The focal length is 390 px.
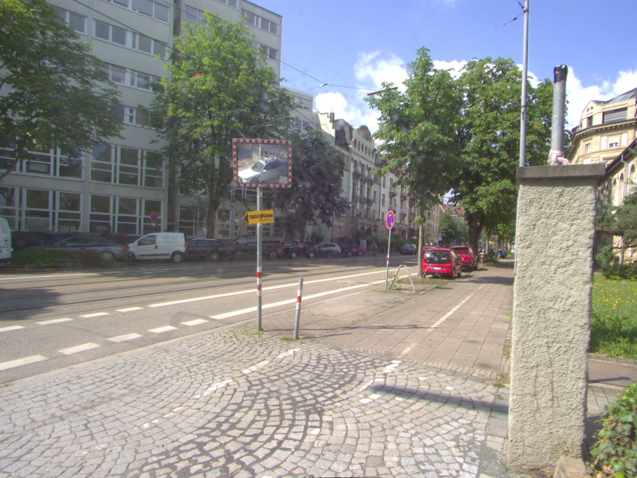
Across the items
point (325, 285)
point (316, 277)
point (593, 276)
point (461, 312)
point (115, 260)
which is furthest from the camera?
point (115, 260)

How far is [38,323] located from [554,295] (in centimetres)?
761

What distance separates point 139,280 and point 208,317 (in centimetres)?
646

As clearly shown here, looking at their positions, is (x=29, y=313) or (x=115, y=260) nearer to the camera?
(x=29, y=313)

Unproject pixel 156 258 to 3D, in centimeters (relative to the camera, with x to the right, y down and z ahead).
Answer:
(-909, 105, 2256)

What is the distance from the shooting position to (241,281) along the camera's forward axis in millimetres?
14152

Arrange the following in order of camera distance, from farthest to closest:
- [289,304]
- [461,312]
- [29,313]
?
1. [289,304]
2. [461,312]
3. [29,313]

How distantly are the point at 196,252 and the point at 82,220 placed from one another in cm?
1064

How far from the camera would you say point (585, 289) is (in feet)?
7.69

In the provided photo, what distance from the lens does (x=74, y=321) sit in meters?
7.02

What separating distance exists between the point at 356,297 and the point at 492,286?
6.67 metres

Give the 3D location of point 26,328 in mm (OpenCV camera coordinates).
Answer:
(-4640, 1367, 6478)

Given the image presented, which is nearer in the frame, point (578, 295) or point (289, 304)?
point (578, 295)

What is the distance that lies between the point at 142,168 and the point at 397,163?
78.6 feet

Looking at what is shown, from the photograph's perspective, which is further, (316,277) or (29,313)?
(316,277)

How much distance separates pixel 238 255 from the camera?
2926 centimetres

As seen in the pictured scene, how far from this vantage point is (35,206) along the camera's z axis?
28088mm

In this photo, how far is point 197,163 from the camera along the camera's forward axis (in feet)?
106

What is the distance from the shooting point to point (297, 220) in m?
46.3

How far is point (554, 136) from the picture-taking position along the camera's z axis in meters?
2.62

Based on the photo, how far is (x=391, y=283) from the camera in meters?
15.8

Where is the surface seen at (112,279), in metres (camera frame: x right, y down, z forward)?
(-6.63, 1.27, 13.02)

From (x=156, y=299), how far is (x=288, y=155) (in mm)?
5538
